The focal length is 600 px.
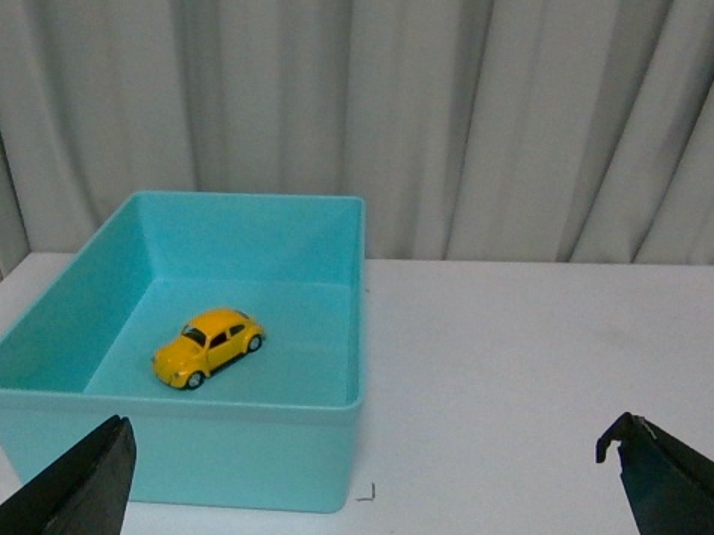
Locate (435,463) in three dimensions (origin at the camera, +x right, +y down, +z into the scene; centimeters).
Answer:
(5.7, 14.4, 43.7)

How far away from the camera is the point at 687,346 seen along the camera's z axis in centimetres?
60.1

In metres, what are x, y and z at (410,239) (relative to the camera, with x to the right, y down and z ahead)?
(0.059, -0.031, 0.679)

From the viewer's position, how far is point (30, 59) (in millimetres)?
559

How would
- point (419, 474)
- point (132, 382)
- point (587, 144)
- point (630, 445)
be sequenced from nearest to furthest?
1. point (630, 445)
2. point (419, 474)
3. point (132, 382)
4. point (587, 144)

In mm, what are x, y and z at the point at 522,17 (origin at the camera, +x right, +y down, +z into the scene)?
(150, -228, 566)

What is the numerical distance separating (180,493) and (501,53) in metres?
0.47

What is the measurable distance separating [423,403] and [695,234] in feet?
1.29

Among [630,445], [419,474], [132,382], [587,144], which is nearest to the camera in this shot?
[630,445]

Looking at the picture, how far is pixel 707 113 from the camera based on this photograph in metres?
0.62

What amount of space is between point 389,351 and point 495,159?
0.761 feet

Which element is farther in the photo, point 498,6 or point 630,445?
point 498,6

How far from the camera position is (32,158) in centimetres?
60.8

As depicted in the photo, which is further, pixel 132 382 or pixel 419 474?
pixel 132 382

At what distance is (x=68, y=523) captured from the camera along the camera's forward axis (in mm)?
74

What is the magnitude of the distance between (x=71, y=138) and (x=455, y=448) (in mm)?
490

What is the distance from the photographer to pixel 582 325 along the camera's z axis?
0.63 meters

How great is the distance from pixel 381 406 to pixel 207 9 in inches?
15.84

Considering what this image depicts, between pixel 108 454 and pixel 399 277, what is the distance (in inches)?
24.35

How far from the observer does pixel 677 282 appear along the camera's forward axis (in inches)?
28.69

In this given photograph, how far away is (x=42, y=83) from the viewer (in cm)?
57.2

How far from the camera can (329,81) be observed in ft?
1.97
